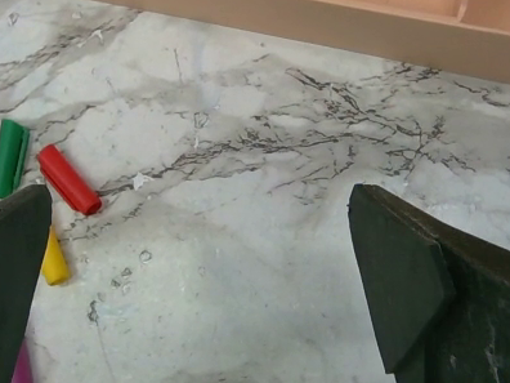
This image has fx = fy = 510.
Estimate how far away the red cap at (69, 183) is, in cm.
26.1
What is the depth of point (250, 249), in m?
0.234
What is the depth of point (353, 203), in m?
0.145
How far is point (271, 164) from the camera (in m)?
0.245
